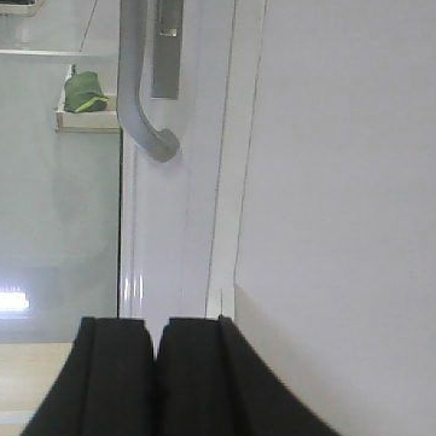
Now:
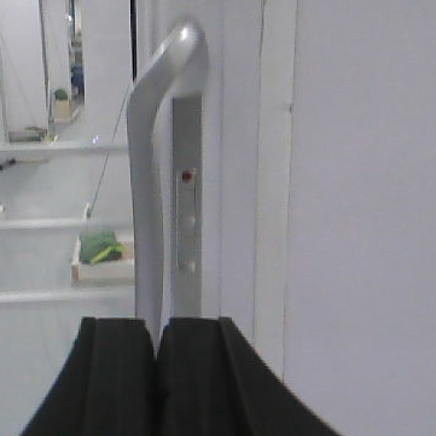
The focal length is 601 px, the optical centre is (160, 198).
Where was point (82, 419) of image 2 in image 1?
on the gripper
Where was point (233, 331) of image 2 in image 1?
on the gripper
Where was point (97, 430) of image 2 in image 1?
on the gripper
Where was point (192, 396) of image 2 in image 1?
on the gripper
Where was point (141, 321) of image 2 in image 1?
on the gripper
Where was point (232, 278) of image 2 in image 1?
[213, 52]
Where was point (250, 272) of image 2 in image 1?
[231, 48]
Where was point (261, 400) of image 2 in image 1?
on the gripper
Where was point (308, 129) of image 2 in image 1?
out of view
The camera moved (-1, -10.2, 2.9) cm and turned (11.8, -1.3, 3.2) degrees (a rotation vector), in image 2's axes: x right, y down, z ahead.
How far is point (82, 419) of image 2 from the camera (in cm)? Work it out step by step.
Same point in image 1: it moves with the camera, so can't triangulate
Depth ≈ 8.6 cm
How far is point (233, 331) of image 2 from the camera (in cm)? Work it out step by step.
Same point in image 1: it moves with the camera, so can't triangulate
Depth ≈ 11.0 cm
